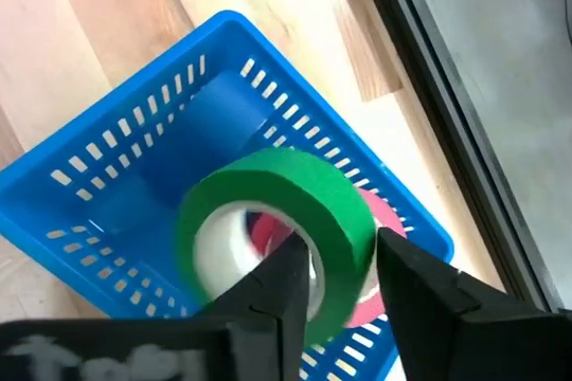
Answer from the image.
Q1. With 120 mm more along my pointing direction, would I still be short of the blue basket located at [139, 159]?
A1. No

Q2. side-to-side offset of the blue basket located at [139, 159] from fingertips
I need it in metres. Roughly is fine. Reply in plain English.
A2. In the left-right direction, the blue basket located at [139, 159] is displaced from the claw by 0.09 m left.

